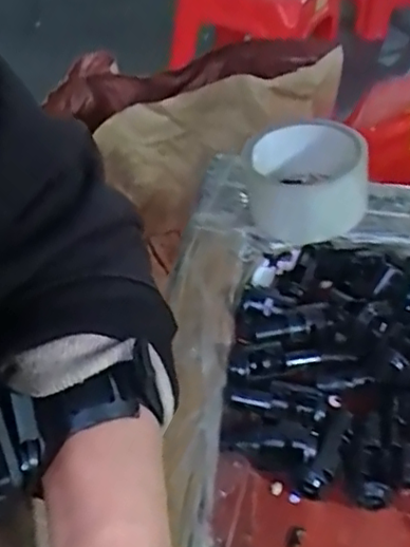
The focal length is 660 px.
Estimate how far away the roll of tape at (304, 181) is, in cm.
47.9
